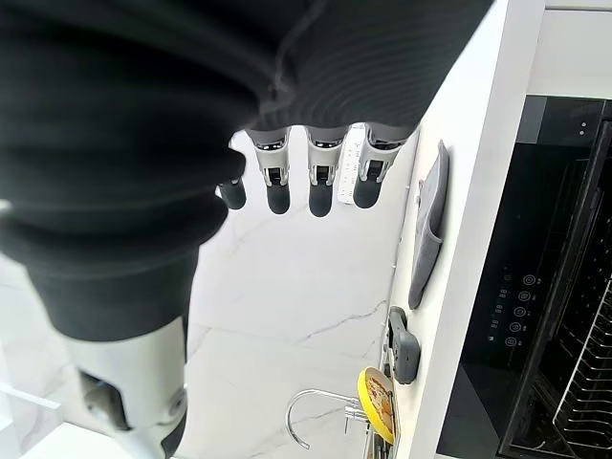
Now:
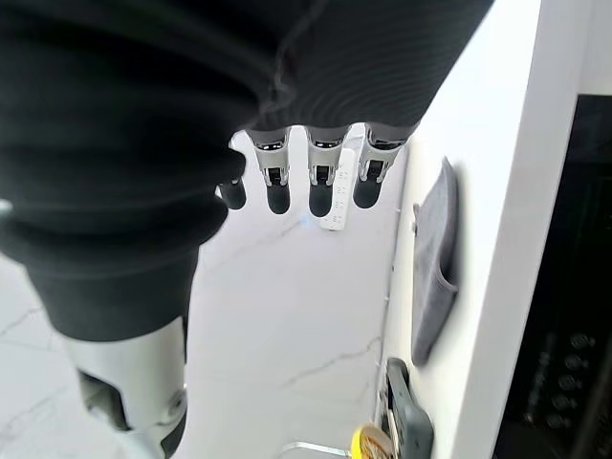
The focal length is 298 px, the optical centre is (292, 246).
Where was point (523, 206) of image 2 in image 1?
[487, 177]
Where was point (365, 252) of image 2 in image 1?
[376, 225]
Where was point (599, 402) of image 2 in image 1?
[546, 327]
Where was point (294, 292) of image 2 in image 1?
[311, 259]
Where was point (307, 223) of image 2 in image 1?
hidden
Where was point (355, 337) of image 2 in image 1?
[364, 299]
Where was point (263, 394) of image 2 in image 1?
[281, 347]
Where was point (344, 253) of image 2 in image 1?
[358, 226]
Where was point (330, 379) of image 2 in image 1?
[340, 335]
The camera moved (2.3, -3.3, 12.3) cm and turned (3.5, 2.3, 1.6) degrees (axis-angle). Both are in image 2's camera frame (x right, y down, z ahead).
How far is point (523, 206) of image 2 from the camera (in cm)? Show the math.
Same point in image 1: (487, 177)
Lens distortion: small
Without the rotation = (487, 177) rotated by (-3.5, -2.3, -1.6) degrees = (466, 192)
Parallax in x = 466 − 523 = -57 px
Pixels from centre = 466 − 292 = 174 px
Depth = (focal length × move right − pixels from centre × move ahead) / parallax = (298 × 2.3 − 174 × 12.3) / (-57) = (685.4 − 2140.2) / (-57) = -1454.8 / (-57) = 25.5 cm
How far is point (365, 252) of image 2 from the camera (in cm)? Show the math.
Same point in image 1: (376, 225)
Lens distortion: small
Without the rotation = (376, 225) rotated by (-3.5, -2.3, -1.6) degrees = (363, 241)
Parallax in y = 241 − 252 = -11 px
Pixels from centre = 241 − 246 = -5 px
Depth = (focal length × move down − pixels from centre × move ahead) / parallax = (298 × (-3.3) − (-5) × 12.3) / (-11) = (-983.4 − (-61.5)) / (-11) = -921.9 / (-11) = 83.8 cm
